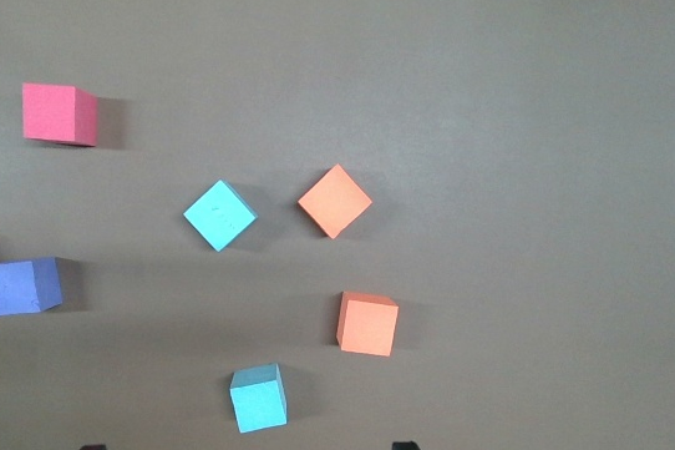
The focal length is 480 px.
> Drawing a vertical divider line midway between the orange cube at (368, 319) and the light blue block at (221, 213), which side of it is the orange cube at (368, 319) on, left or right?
right
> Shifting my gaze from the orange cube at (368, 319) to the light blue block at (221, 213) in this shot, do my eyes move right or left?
left
